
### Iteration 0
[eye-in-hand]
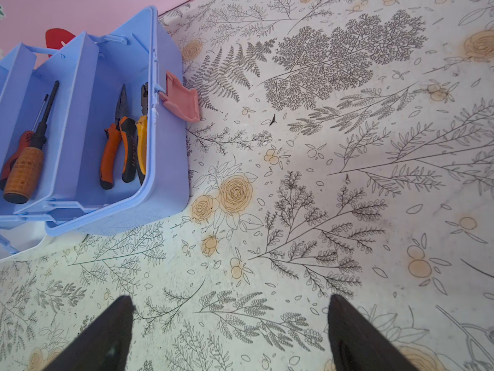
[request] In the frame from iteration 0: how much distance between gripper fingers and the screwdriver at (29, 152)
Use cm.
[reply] 31.8 centimetres.

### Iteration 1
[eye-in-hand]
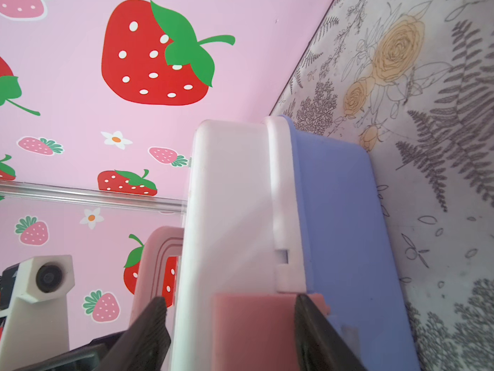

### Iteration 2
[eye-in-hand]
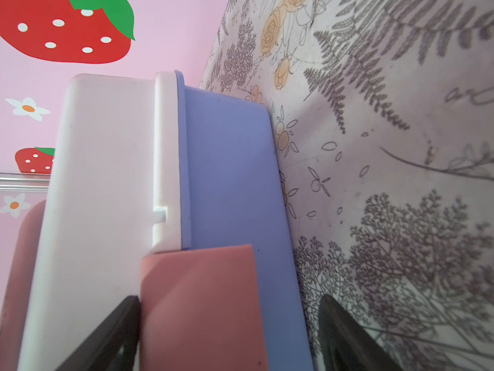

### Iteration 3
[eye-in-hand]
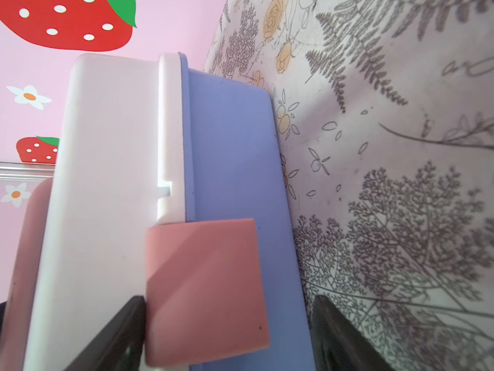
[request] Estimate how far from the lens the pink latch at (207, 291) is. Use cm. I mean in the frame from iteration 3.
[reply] It's roughly 9.7 centimetres from the lens.
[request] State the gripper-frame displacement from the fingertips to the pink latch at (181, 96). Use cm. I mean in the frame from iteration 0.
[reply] Looks like 5.7 centimetres to the left, 3.5 centimetres up and 24.8 centimetres forward.
